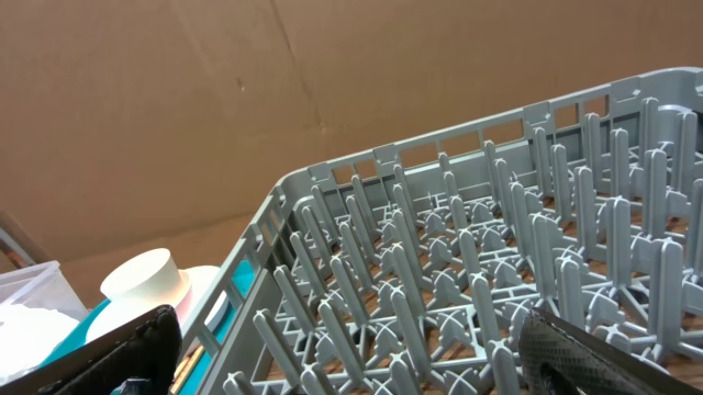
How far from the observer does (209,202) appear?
700 mm

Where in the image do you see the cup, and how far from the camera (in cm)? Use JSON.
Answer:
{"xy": [138, 279], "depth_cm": 37.9}

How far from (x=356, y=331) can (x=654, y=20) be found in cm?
54.1

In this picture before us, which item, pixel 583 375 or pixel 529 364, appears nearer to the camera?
pixel 583 375

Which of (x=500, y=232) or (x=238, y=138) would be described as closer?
(x=500, y=232)

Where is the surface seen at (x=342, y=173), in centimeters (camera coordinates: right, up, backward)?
(-0.9, 3.1, -50.6)

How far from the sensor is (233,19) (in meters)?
0.533

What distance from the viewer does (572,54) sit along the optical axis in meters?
0.488

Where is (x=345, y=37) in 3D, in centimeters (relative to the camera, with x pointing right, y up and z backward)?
(-0.4, 23.3, -52.3)

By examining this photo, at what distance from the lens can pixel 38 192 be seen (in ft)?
2.490

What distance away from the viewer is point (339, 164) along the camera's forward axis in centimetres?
48.3

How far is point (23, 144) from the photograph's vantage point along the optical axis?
70.3 centimetres

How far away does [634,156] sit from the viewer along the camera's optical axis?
0.376 metres

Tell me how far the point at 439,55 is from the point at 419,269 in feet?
1.062

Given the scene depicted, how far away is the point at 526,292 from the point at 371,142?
1.179ft

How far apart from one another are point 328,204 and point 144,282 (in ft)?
0.819

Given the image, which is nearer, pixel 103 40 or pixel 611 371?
pixel 611 371

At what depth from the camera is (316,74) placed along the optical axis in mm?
554
